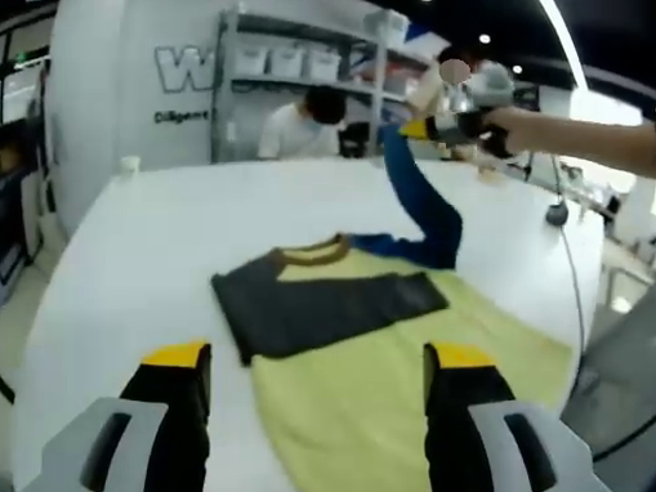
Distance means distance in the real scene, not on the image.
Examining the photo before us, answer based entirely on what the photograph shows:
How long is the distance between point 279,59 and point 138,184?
1812 millimetres

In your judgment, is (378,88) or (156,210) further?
(378,88)

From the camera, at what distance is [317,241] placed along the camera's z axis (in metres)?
0.505

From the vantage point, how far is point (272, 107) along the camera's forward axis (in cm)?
253.2

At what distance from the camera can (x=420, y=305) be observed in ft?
1.169

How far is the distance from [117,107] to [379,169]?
7.302 ft

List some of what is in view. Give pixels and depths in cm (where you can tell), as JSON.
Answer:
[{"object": "person", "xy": [312, 123], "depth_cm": 139.8}, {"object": "yellow T-shirt", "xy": [379, 396], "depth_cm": 23.1}, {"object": "white table", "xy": [157, 251], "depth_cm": 40.4}, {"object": "blue sleeve", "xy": [424, 206]}, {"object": "brown collar", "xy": [315, 251], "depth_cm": 45.7}]

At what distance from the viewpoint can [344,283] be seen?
0.388 metres

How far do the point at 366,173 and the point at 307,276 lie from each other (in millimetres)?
755

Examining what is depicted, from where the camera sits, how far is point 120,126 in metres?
1.761

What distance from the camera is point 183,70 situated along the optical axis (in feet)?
6.209

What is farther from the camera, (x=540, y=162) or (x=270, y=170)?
(x=540, y=162)

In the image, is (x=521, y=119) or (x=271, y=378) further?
(x=521, y=119)

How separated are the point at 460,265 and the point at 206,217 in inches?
20.55

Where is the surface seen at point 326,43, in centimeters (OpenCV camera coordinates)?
(0.5, -224.4, 245.0)

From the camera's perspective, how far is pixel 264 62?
189.4 cm

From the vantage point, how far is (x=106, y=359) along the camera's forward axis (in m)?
0.203

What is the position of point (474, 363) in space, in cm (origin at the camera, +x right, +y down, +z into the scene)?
(5.6, 4.6, 8.7)
